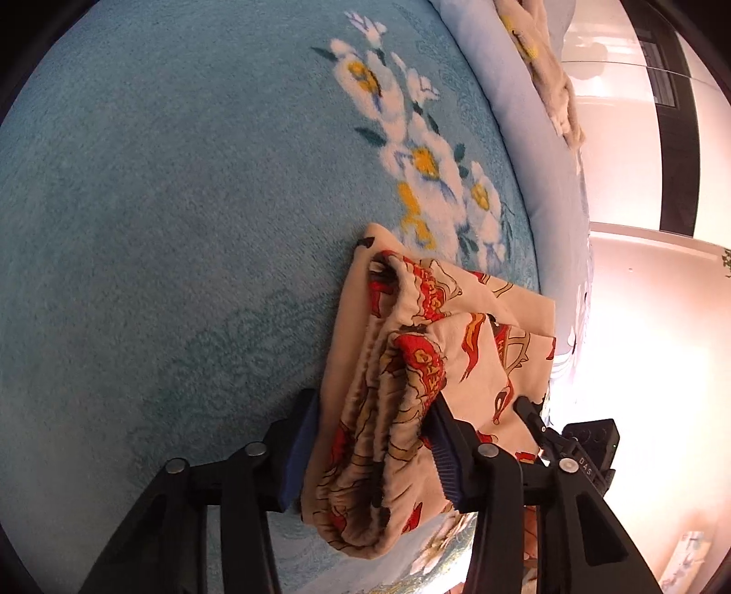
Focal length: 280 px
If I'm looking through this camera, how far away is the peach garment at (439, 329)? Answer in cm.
The peach garment at (439, 329) appears at a camera distance of 12.0cm.

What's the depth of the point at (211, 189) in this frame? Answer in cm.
The point at (211, 189) sits 7.7cm from the camera.

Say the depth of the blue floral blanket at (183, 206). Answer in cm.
The blue floral blanket at (183, 206) appears at a camera distance of 7.2cm.

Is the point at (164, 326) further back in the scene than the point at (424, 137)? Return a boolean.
False

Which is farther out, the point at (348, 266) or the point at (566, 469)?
Of the point at (348, 266) and the point at (566, 469), the one sitting further away is the point at (348, 266).

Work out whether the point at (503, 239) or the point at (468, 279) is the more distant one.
Ranking the point at (503, 239) and the point at (468, 279) by depth, the farther comes out as the point at (503, 239).

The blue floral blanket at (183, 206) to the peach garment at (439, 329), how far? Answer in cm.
The distance of the blue floral blanket at (183, 206) from the peach garment at (439, 329) is about 11.2cm.

